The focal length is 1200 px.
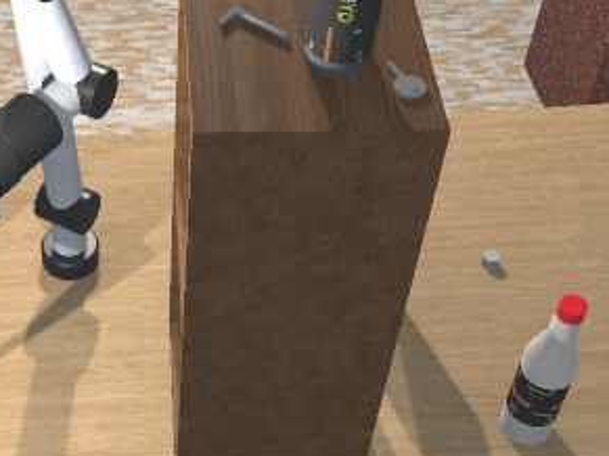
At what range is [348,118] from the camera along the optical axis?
3.355 ft

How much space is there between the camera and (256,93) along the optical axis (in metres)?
1.034

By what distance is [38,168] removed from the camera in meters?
1.765

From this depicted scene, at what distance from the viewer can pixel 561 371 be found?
1420 mm

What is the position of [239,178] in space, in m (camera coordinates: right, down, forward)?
(-0.056, -0.042, 1.037)

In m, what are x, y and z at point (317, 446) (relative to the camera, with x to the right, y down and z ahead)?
(0.013, 0.242, 1.355)

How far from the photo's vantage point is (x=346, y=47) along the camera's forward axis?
1034 mm

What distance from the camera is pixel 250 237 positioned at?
43.04 inches

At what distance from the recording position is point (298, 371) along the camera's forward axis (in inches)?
49.17

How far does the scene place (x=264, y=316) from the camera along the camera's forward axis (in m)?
1.179

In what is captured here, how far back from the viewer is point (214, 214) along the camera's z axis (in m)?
1.066
